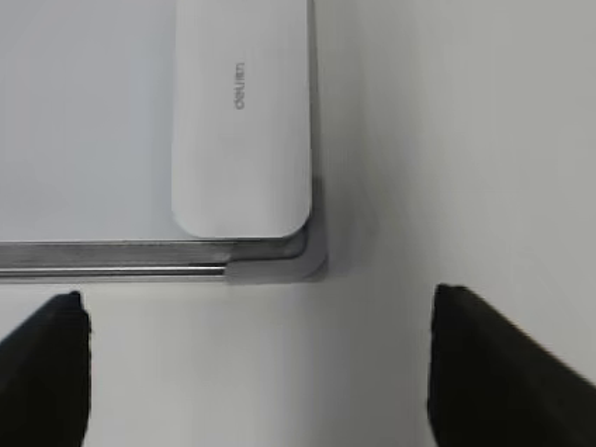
Roughly how far is the eraser at (x=242, y=101) from the blackboard at (x=21, y=62) in the actual scene? About 12.2 centimetres apart.
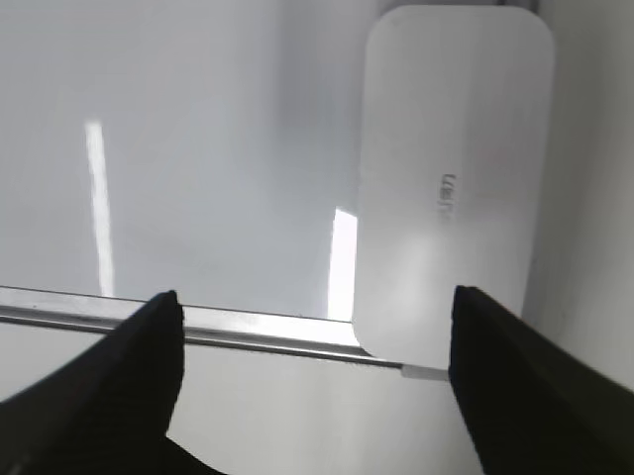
Roughly how far is the eraser at (x=451, y=188) from the surface at (x=546, y=47) in the actual scene? About 5.6 centimetres apart.
